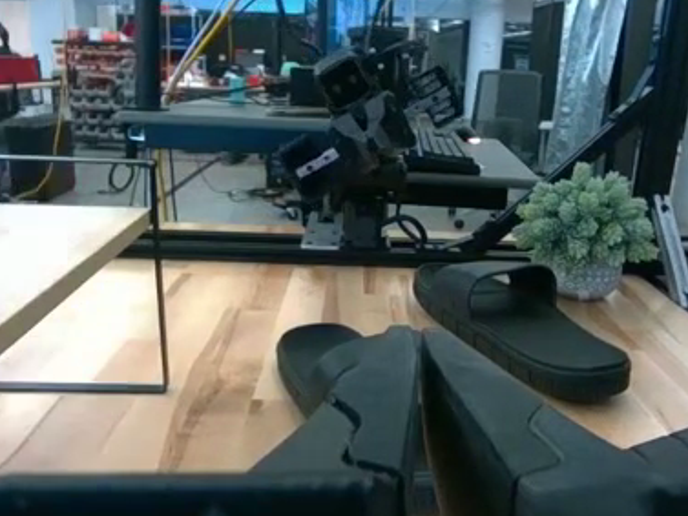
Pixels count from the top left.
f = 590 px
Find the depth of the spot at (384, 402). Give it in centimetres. 7.4 cm
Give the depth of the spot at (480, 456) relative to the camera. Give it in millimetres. 69 mm
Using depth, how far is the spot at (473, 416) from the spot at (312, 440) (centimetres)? 2.1 cm
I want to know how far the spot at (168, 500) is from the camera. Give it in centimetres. 3.5 cm
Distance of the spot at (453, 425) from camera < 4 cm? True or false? False
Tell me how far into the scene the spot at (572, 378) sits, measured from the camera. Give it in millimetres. 470 mm
